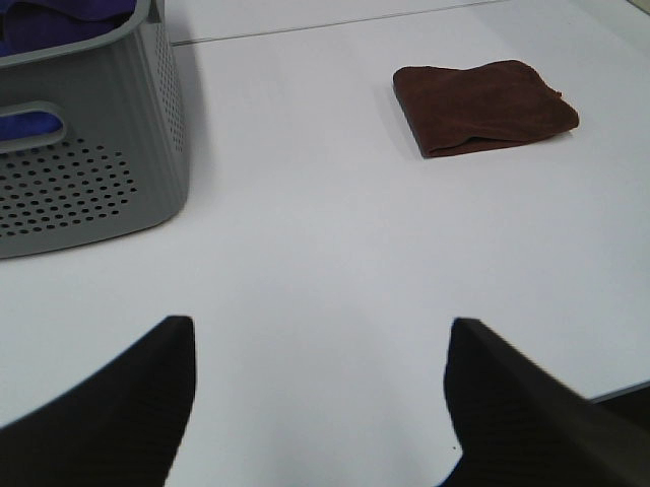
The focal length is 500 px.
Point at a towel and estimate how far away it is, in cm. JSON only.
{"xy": [482, 105], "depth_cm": 58.7}
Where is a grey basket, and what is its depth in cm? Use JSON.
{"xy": [103, 152], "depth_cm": 37.9}
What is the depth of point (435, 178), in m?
0.512
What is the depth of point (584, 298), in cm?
42.0
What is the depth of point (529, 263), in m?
0.443
